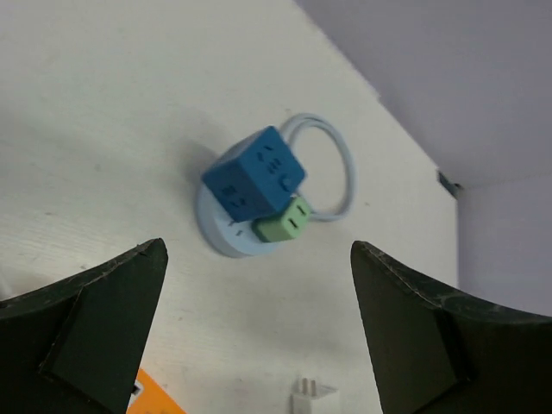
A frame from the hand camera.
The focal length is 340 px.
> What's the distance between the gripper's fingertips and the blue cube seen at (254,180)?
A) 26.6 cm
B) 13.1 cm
B) 13.1 cm
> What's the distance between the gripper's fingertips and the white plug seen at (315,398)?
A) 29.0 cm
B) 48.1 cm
A) 29.0 cm
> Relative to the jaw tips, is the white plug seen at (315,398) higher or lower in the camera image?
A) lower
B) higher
A) lower
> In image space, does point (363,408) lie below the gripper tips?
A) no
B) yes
B) yes
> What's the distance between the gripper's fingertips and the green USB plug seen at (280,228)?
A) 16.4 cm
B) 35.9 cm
A) 16.4 cm
